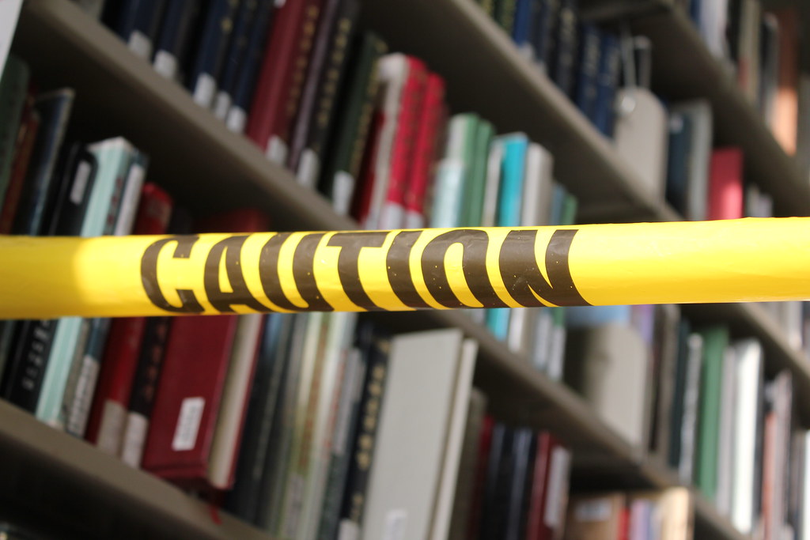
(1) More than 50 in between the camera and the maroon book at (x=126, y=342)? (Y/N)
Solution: Y
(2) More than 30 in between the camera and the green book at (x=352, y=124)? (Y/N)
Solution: Y
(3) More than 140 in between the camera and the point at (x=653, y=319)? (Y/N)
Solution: N
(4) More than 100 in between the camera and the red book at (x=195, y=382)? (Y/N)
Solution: N
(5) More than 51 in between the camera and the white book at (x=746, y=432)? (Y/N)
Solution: Y
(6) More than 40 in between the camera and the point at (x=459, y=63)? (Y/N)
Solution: Y
